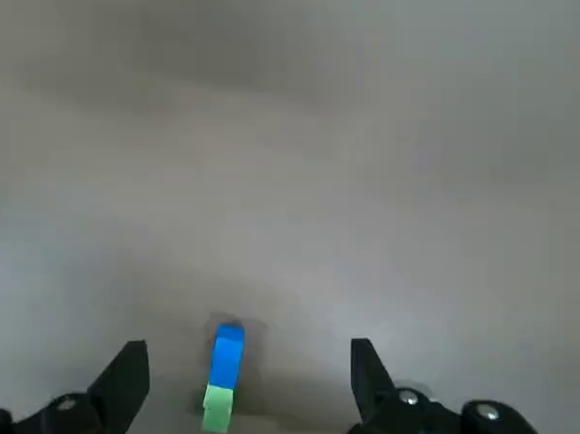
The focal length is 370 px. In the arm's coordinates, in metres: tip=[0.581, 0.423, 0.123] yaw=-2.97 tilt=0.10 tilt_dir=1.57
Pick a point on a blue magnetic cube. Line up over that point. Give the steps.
Blue magnetic cube: at (229, 337)
Spot straight below the gripper: (264, 254)
Gap right in the picture ≈ -0.023 m
Gap up in the picture ≈ -0.051 m
Picture right, in the arm's axes = (cos(yaw), sin(yaw)) = (cos(-2.97), sin(-2.97)) = (-0.985, -0.171)
Picture up, in the arm's axes = (-sin(yaw), cos(yaw)) = (0.171, -0.985)
Move = gap right × picture right + gap up × picture up = -0.023 × (-0.985, -0.171) + (-0.051) × (0.171, -0.985) = (0.014, 0.054) m
Goal = tip + move = (0.581, 0.423) + (0.014, 0.054) = (0.595, 0.477) m
Length of the move = √(0.014² + 0.054²) = 0.056 m
Lined up before moving (within 0.02 m)? 0.056 ≥ 0.02, so no
